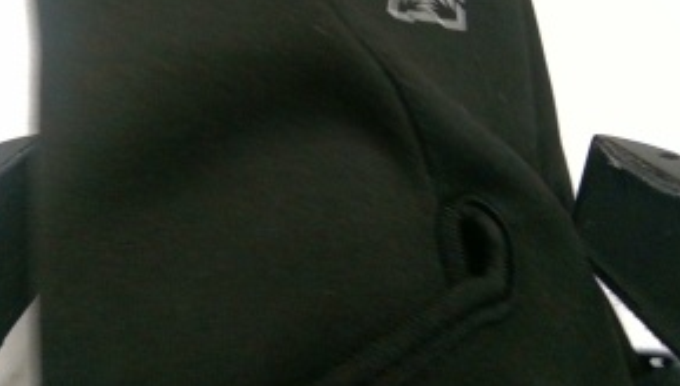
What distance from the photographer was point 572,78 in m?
0.110

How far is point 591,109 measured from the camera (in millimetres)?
108

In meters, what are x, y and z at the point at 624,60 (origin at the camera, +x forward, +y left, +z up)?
(0.125, -0.066, 0.031)

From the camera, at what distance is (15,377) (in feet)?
0.250

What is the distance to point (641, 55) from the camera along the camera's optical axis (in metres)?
0.126

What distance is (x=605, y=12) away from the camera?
0.419ft

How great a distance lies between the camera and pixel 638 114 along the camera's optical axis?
0.370 ft

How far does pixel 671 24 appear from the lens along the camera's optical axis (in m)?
0.131

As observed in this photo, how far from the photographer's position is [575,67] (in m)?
0.112

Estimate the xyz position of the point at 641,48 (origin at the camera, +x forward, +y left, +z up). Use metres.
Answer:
(0.127, -0.071, 0.034)
